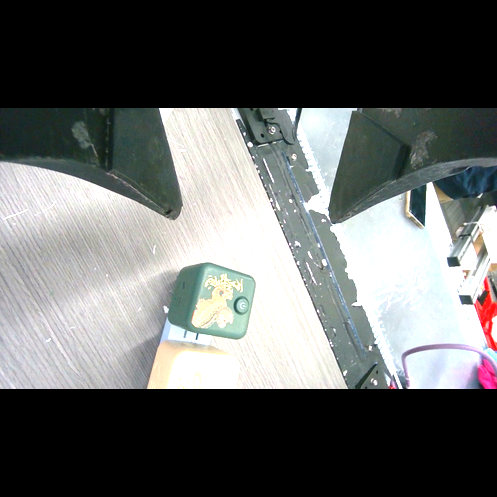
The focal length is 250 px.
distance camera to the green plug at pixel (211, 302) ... 203mm
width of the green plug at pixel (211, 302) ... 72mm
